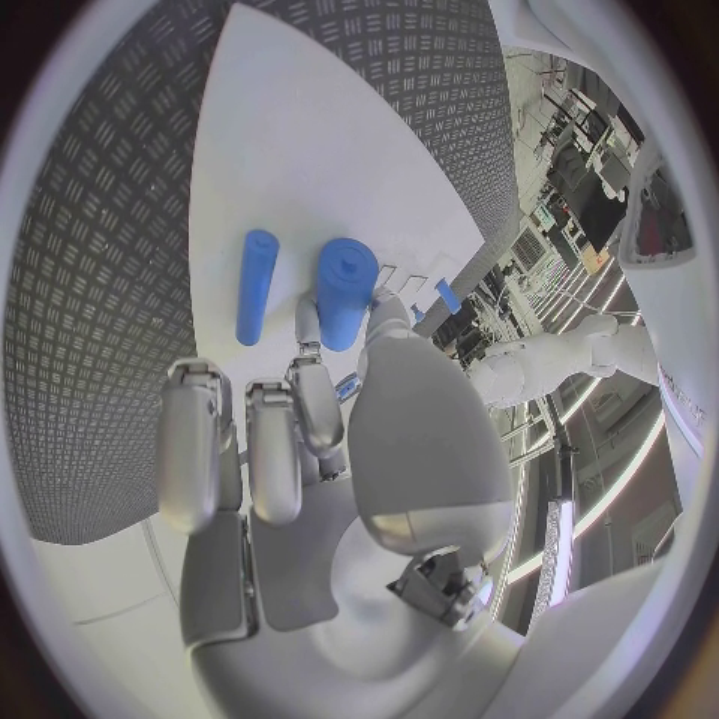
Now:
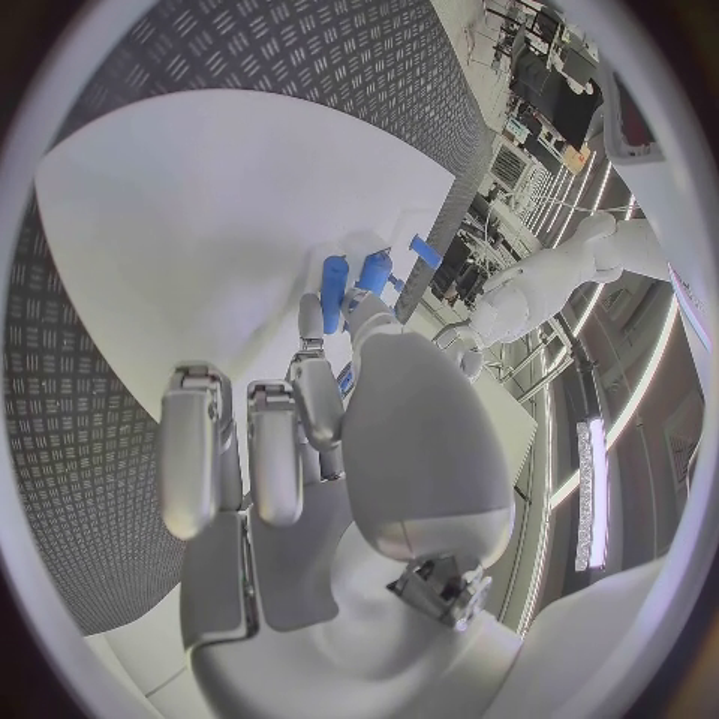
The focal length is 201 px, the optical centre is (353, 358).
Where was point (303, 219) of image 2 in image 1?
[378, 218]
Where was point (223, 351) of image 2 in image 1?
[277, 295]
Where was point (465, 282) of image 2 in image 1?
[465, 343]
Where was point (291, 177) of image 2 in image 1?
[384, 180]
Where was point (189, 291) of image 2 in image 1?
[281, 220]
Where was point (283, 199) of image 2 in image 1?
[373, 194]
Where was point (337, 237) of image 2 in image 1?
[392, 247]
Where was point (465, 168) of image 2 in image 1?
[493, 234]
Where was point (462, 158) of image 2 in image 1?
[493, 222]
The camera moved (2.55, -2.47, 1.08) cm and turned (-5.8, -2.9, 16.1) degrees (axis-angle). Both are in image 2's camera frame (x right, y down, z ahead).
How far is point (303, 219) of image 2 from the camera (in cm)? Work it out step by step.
Match in image 1: (378, 218)
Lens distortion: too large to triangulate
Depth ≈ 9.3 cm
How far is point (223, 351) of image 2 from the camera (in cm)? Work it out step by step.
Match in image 1: (277, 295)
Lens distortion: too large to triangulate
Depth ≈ 9.9 cm
